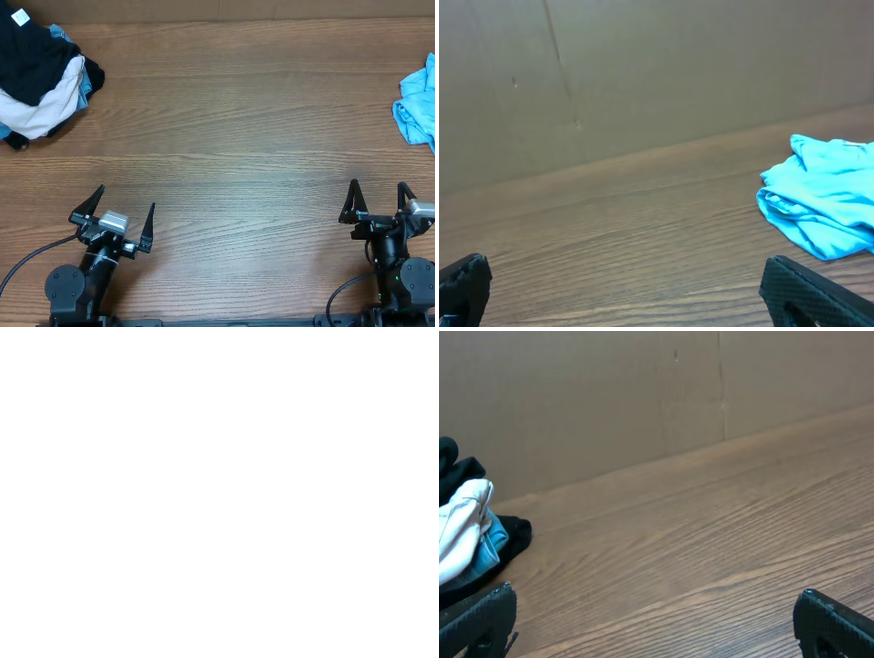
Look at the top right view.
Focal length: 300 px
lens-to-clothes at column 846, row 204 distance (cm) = 34.1
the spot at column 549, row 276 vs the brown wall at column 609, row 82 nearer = spot at column 549, row 276
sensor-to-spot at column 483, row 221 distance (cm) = 49.0
